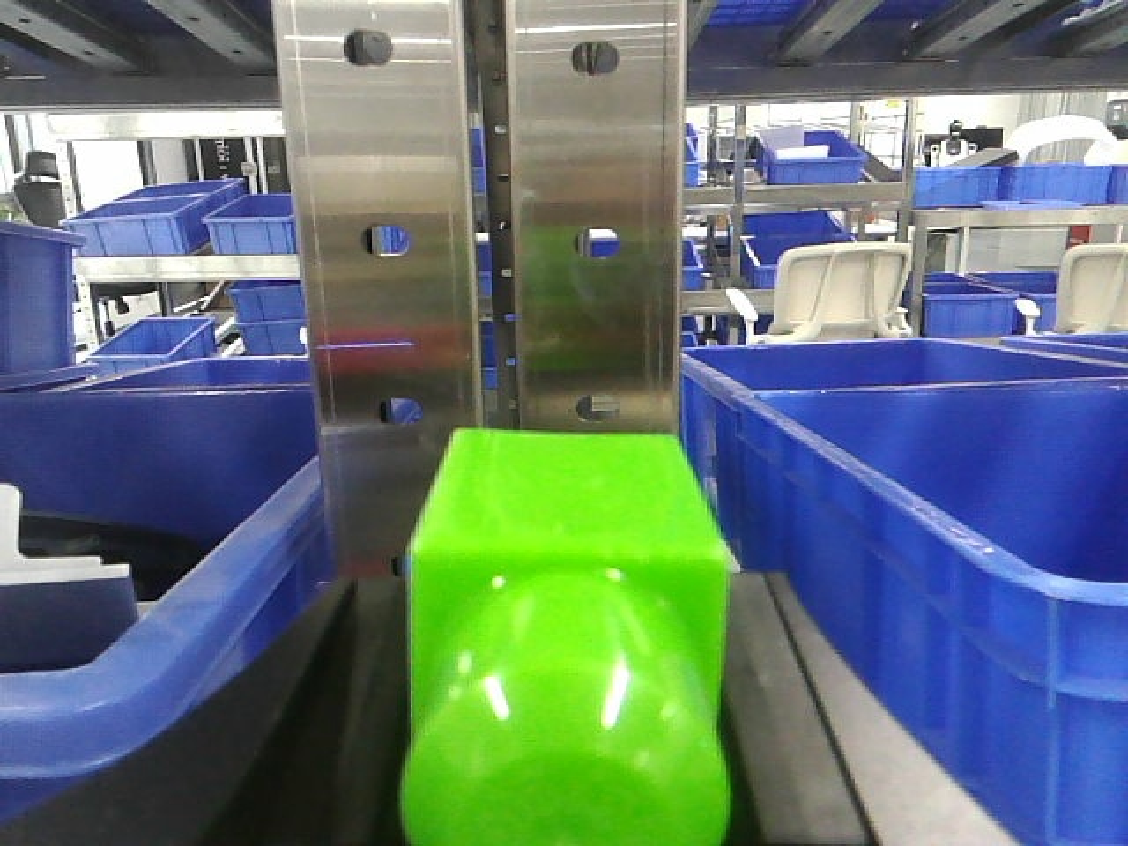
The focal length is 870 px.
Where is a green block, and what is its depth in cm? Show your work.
Location: (564, 531)
Edge pixels: (409, 637), (725, 637)
Apparent size = 725 − 409 = 316 px
True size ≈ 3.2 cm
Depth = focal length × true size ÷ apparent size = 870 × 3.2 ÷ 316 = 8.8 cm
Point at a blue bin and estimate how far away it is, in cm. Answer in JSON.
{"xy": [917, 531], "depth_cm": 30.7}
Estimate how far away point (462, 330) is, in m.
0.232
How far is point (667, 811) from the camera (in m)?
0.076
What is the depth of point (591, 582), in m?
0.085
